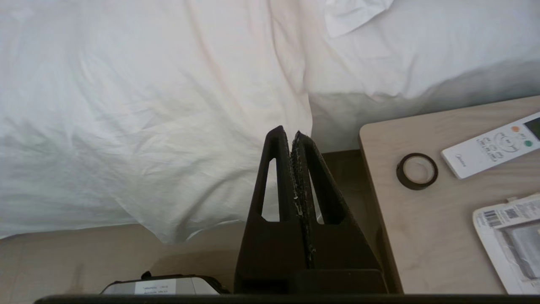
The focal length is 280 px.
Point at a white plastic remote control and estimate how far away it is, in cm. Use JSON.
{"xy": [493, 145], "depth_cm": 41.5}
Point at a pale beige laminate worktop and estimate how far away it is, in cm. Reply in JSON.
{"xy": [425, 236], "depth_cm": 39.1}
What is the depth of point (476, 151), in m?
0.413
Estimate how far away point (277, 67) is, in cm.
39.1
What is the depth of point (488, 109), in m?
0.456
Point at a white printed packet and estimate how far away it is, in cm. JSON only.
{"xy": [510, 236], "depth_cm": 36.3}
